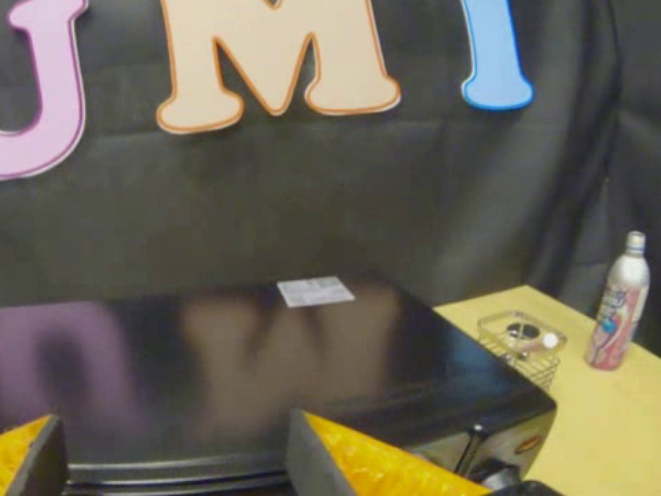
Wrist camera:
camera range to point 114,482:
5 in
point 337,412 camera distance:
7 in
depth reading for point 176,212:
23 in
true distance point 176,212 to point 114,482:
19 in
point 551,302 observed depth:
28 in
